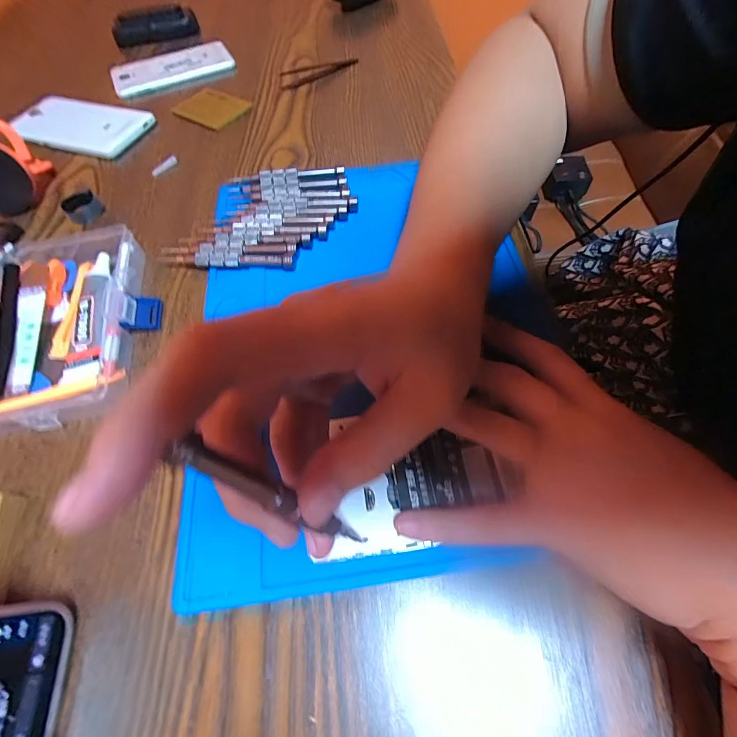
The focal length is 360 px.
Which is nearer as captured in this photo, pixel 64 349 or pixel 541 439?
pixel 541 439

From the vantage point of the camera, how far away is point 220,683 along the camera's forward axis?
156mm

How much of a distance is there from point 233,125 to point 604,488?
17.88 inches

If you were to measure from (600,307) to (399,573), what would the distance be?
369 mm

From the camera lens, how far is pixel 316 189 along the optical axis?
30.3 cm

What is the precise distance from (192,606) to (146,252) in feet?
0.834

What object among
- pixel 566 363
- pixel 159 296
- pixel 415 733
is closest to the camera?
pixel 415 733

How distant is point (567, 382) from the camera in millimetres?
183

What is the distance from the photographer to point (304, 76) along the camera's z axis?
0.419 meters

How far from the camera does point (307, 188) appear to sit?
0.996 feet

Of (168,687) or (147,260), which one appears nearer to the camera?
(168,687)

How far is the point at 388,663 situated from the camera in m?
0.156

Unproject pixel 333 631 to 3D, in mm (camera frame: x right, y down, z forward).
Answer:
(-16, 119, 163)

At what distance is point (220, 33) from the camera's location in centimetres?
71.8

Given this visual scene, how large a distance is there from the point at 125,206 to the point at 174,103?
17.8cm

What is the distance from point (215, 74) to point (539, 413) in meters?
0.538

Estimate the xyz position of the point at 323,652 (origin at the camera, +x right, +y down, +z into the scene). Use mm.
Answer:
(-20, 126, 159)

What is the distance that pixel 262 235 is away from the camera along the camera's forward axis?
0.280 metres

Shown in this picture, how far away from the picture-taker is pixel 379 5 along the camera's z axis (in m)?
0.536

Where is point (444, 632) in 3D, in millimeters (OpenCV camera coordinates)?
(34, 119, 162)

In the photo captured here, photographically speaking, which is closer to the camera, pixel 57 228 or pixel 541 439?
pixel 541 439

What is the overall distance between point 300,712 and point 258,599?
4.6 cm

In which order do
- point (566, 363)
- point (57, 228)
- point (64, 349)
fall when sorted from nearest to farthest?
point (566, 363), point (64, 349), point (57, 228)
